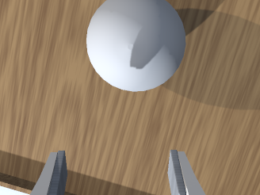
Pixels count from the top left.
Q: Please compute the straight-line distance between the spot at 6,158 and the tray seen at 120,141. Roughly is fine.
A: 0.06 metres
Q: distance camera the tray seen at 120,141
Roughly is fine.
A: 0.17 metres
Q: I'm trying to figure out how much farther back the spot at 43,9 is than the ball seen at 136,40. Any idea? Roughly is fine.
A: 0.04 metres
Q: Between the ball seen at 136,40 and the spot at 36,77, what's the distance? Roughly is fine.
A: 0.07 metres
